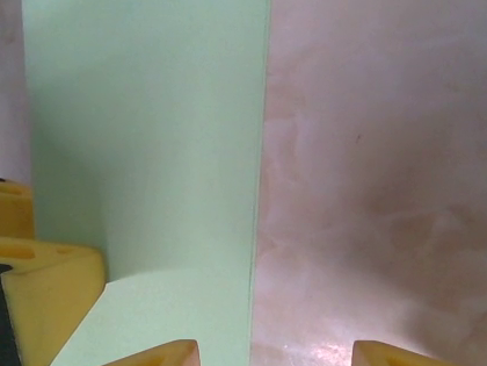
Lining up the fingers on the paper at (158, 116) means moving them 4 cm to the left and 3 cm up.
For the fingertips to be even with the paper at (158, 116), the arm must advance 7 cm.
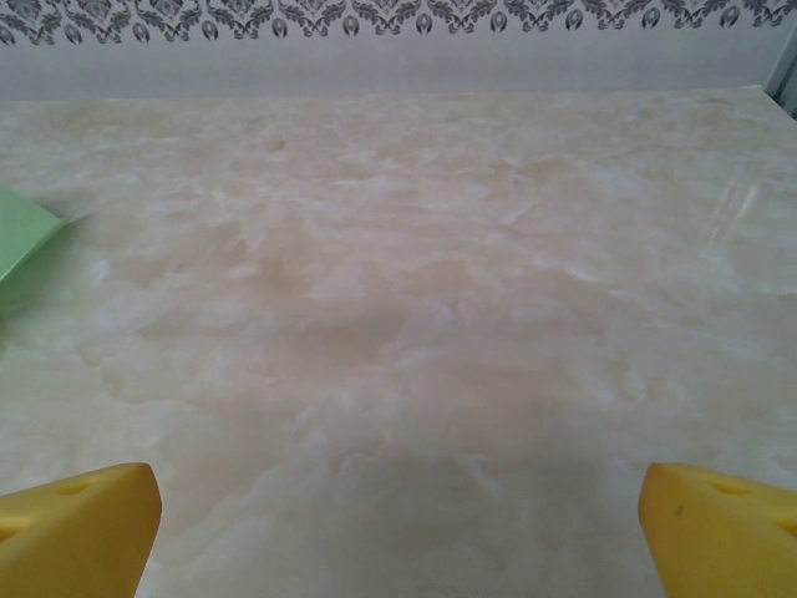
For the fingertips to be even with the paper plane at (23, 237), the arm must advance 18 cm.
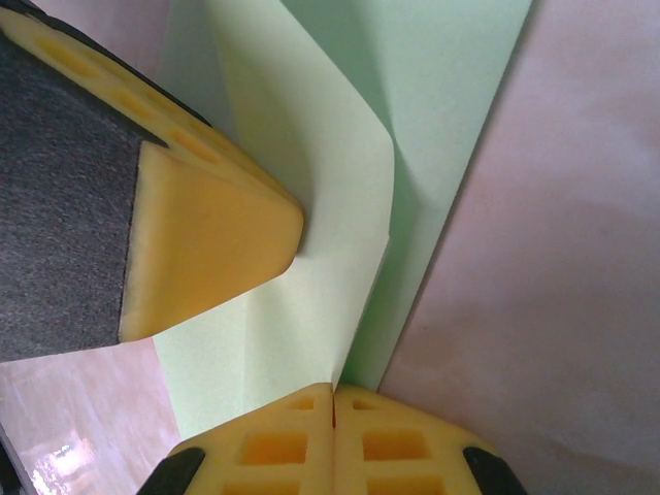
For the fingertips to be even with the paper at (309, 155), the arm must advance 2 cm.
